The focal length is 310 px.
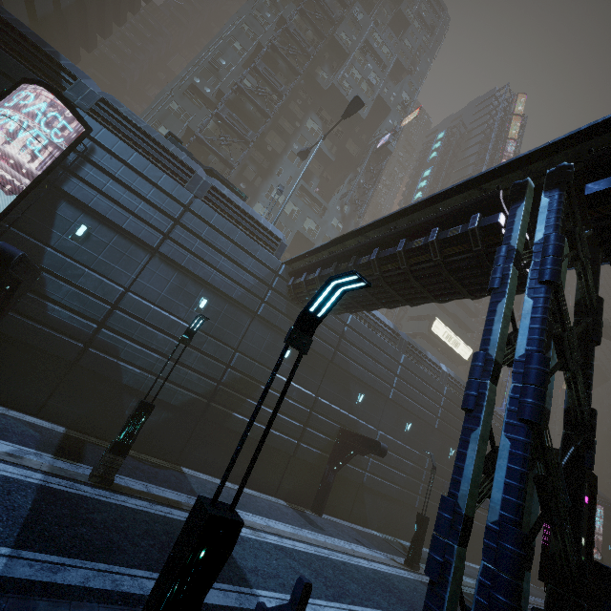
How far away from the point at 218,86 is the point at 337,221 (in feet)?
65.2

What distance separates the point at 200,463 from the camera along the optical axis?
15.1 meters

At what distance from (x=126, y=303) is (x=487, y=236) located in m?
14.4

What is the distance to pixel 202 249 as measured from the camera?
629 inches

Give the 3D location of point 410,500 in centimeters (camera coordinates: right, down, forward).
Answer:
(768, 1434, 2244)

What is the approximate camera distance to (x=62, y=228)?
13.0 meters

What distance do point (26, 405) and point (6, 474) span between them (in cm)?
590

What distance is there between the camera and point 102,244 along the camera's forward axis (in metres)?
13.8

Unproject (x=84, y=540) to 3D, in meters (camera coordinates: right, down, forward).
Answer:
(-4.52, 4.81, 6.25)

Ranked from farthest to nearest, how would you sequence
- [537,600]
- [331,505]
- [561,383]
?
[561,383], [537,600], [331,505]

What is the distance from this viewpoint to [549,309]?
6.25m

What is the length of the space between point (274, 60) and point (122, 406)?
40006 millimetres

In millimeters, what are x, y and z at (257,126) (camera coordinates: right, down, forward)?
(-5282, -19611, 33469)

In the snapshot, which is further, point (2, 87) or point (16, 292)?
point (2, 87)

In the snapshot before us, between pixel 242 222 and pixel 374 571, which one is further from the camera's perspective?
pixel 242 222

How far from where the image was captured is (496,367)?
21.1 ft

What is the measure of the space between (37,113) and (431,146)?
72.2 meters

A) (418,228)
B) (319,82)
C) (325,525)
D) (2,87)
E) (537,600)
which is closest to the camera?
(418,228)

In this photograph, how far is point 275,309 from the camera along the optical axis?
1816 cm

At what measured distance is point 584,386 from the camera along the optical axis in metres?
7.17

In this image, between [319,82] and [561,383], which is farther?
[561,383]

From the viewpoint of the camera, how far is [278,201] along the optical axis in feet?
117

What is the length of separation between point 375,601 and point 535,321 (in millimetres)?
10123
